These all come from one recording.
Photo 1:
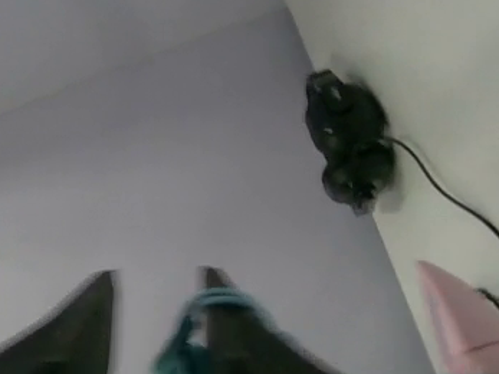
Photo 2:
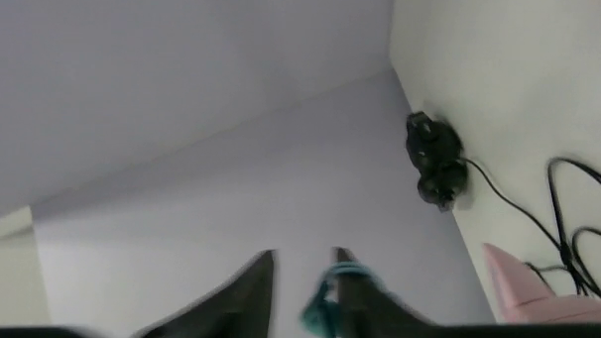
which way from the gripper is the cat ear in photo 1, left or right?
right
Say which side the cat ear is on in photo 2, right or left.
right
